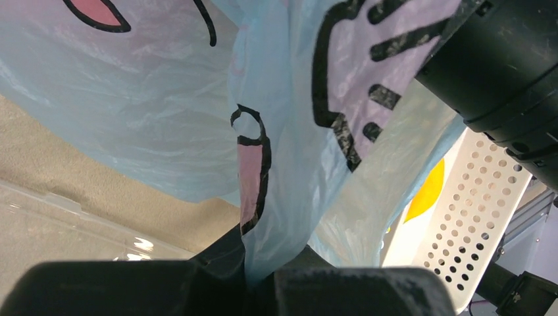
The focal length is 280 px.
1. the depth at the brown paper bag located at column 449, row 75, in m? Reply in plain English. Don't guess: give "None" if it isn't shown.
None
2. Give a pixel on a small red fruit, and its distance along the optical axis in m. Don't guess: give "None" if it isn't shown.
None
3. distance camera the bag located at column 164, row 118
In m, please. Reply in plain English. Don't guess: give "None" if it isn't shown.
The depth is 0.186 meters.
4. Which is further off, the surface at column 515, row 169 or the surface at column 27, row 209? Reply in plain English.
The farther one is the surface at column 515, row 169.
